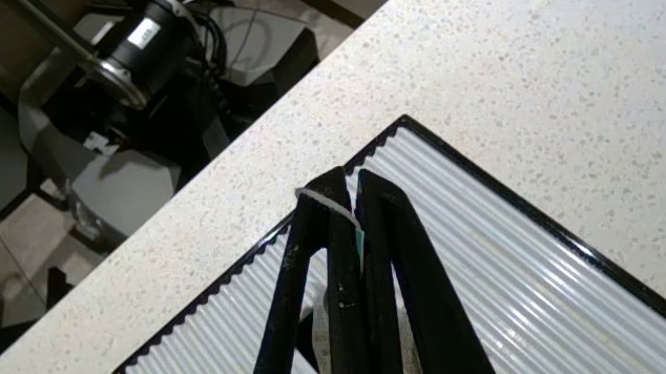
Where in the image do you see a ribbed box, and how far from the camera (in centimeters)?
(565, 335), 18.5 centimeters

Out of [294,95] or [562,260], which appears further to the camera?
[294,95]

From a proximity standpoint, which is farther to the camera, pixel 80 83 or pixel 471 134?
pixel 80 83

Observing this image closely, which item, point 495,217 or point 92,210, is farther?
point 92,210

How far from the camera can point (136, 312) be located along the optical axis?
0.409 meters

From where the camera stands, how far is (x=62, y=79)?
1.470 m

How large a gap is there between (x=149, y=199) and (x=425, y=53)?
3.113ft

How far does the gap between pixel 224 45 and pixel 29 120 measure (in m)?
0.454

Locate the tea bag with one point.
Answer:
(323, 199)

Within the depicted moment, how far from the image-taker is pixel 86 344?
407mm

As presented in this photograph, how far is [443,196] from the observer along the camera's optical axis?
21.7 centimetres

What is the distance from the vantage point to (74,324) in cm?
41.8

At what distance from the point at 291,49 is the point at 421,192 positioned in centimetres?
118.3

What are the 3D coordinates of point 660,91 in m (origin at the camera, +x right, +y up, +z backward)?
(0.180, 0.052, -0.391)

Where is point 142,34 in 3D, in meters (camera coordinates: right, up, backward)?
(-0.312, 0.248, -1.119)

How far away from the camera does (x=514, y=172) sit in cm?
38.8

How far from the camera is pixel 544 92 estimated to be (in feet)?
1.347

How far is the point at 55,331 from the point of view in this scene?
1.375 feet

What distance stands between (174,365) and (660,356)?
0.138 metres
